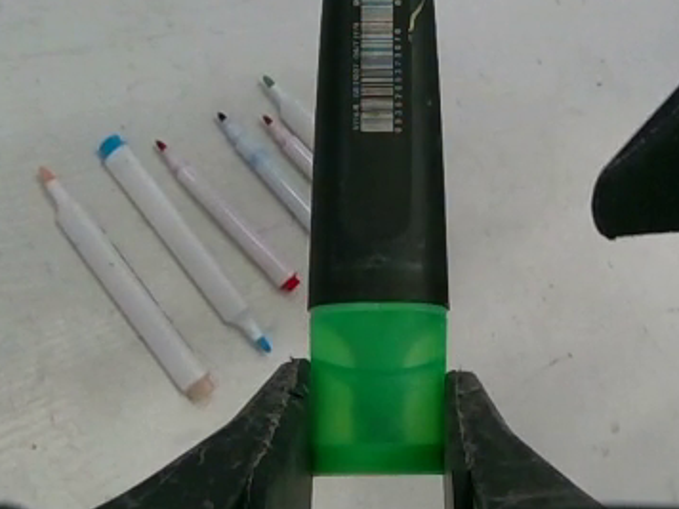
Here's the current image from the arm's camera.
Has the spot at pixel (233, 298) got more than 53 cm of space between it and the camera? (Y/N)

N.

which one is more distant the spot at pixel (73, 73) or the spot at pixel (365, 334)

The spot at pixel (73, 73).

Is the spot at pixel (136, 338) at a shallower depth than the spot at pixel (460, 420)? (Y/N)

N.

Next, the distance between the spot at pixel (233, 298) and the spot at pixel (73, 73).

12.1 cm.

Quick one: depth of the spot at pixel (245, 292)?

33.8 cm.

